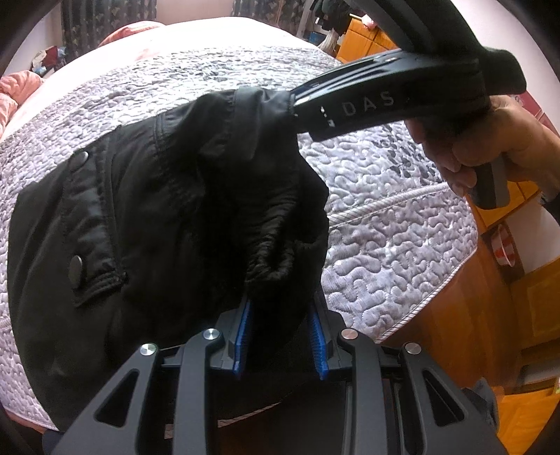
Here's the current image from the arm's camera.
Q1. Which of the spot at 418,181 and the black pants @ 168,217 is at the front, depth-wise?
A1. The black pants @ 168,217, by the look of it.

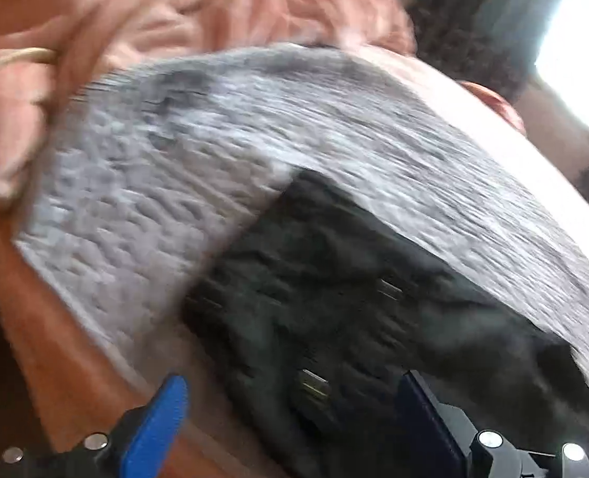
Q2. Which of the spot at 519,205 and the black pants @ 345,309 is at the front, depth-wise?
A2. The black pants @ 345,309, by the look of it.

